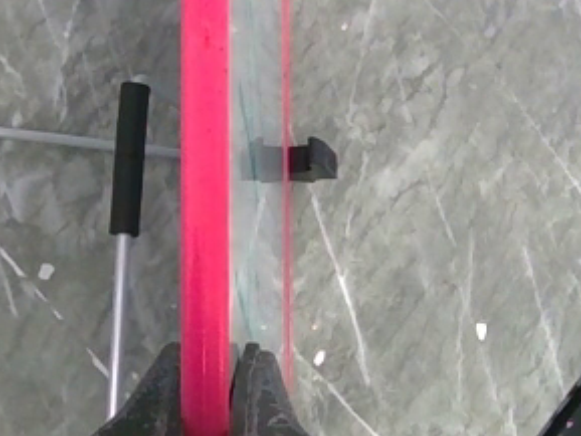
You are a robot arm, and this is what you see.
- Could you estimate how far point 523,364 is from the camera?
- About 49.8 cm.
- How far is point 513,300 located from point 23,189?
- About 28.2 cm.
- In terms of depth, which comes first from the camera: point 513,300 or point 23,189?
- Point 23,189.
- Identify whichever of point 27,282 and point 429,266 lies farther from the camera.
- Point 429,266.
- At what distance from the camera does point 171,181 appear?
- About 40.0 cm.
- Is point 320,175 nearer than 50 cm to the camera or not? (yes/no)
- Yes.
